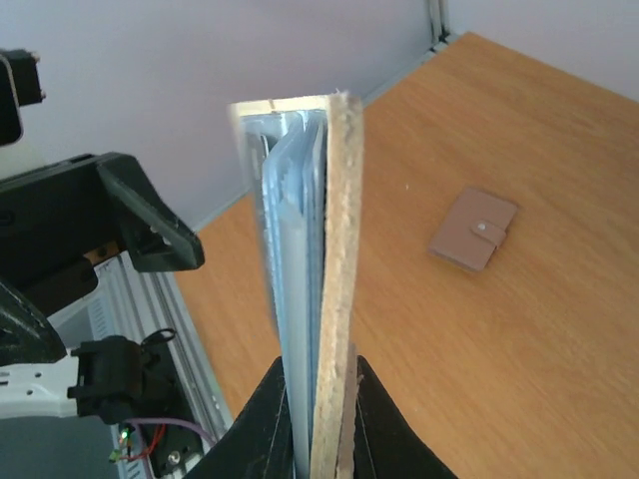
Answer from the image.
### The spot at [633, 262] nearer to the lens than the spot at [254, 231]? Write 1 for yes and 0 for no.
1

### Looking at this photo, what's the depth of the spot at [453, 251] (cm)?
50.0 cm

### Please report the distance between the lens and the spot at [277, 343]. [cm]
54.4 cm

